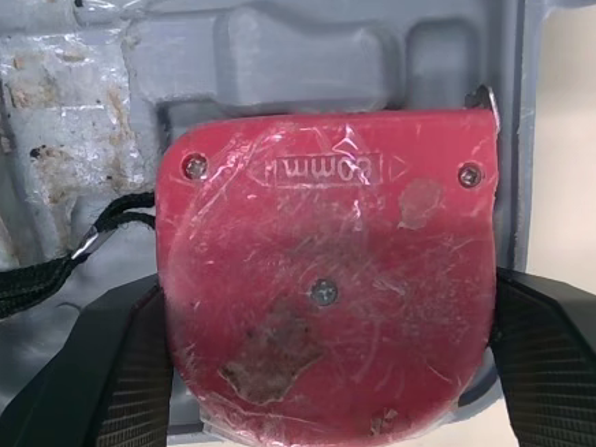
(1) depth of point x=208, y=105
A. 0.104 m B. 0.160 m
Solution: A.
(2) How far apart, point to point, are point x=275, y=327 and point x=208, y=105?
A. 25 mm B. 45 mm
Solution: B.
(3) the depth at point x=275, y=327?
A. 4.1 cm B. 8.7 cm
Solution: B.
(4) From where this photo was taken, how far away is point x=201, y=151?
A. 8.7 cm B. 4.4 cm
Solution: A.
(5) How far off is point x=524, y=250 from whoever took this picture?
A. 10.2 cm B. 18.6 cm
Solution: A.
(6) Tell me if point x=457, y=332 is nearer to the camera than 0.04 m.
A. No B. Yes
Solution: A.
